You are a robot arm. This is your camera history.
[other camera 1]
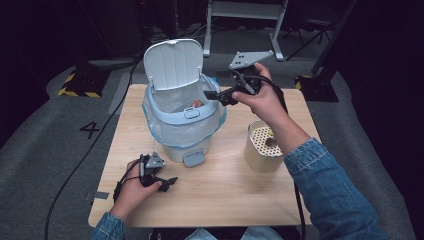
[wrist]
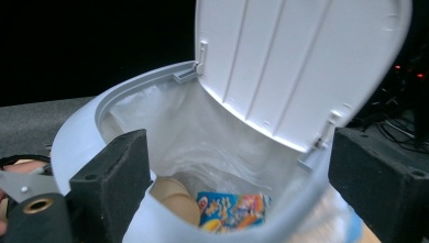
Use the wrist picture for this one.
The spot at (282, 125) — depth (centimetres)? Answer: ~21.4 cm
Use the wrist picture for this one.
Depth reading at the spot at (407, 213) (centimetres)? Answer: ~6.4 cm
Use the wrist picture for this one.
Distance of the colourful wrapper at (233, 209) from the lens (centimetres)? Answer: ~25.6 cm
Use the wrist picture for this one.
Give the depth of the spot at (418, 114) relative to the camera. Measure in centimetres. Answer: ~153.9 cm
